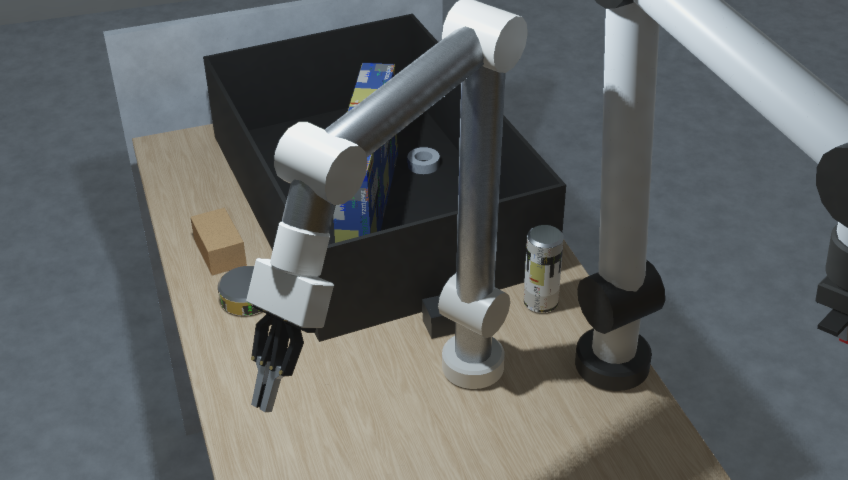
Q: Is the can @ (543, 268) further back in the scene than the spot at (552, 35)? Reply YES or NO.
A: NO
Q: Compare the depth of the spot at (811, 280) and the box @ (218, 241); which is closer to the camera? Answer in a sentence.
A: The box @ (218, 241) is in front.
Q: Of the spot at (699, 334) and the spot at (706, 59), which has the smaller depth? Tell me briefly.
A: The spot at (706, 59), by the look of it.
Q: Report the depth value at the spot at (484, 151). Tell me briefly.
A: Roughly 1.39 m.
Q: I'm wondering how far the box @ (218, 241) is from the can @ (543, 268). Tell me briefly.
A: Close to 0.51 m.
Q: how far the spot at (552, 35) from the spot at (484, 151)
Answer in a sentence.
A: The distance is about 3.02 m.
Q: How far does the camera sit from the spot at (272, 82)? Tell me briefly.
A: Depth: 2.10 m.
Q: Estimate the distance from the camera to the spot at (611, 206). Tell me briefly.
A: 1.46 m from the camera.
